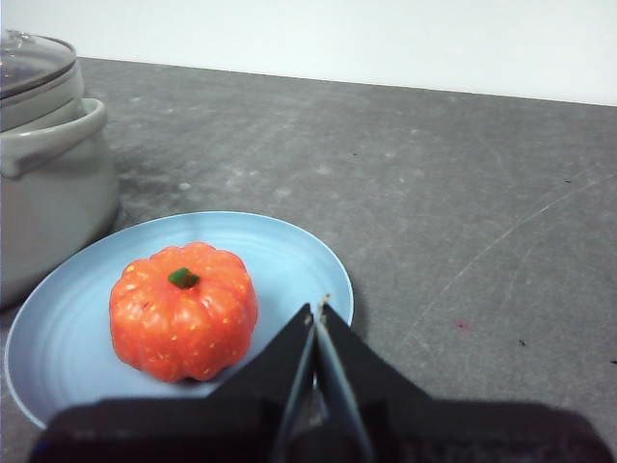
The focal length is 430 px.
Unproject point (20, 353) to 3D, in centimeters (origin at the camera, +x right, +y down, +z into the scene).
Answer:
(-16.3, 6.8, 24.0)

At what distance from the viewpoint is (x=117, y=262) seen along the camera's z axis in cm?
31.9

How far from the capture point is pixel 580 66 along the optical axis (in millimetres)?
633

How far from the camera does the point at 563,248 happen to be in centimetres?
35.4

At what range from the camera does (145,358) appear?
0.22 m

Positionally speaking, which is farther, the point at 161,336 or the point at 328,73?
the point at 328,73

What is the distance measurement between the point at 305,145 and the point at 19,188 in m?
0.33

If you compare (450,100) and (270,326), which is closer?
(270,326)

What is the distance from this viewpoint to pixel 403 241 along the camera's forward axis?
1.186ft

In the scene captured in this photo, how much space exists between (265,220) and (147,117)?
0.35 meters

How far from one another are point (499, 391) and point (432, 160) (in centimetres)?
30.0

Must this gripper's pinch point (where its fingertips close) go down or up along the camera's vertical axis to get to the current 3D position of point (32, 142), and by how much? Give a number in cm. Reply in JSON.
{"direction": "up", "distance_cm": 7.4}

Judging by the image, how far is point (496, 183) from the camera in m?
0.44

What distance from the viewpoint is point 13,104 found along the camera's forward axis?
24.4cm

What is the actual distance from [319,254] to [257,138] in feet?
0.90

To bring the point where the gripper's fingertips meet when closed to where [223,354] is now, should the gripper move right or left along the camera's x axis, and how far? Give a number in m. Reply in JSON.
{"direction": "left", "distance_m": 0.049}

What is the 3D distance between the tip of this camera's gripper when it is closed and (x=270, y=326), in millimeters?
155

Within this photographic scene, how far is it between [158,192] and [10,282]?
17.8 cm

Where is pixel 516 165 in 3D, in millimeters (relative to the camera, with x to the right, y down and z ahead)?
(219, -71, 478)

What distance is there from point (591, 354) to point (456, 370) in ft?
0.28

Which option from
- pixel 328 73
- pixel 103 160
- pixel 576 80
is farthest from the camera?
pixel 328 73

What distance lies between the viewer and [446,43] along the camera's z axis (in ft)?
2.21

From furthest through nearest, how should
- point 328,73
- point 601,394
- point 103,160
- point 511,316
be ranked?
point 328,73 > point 103,160 > point 511,316 > point 601,394

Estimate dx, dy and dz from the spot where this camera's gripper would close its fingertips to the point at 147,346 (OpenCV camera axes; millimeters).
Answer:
(-84, 32, 84)

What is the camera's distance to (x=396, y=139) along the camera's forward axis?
1.771 feet

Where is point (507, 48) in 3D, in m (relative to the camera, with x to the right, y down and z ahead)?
(0.285, -0.271, 0.652)

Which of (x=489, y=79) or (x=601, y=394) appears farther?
(x=489, y=79)
